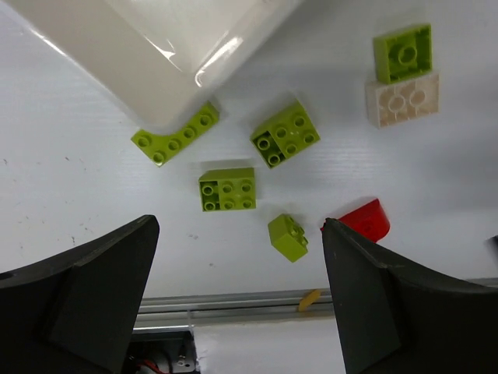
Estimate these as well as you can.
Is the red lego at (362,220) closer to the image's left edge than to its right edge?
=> no
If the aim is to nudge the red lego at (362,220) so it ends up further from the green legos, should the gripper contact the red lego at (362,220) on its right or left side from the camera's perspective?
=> left
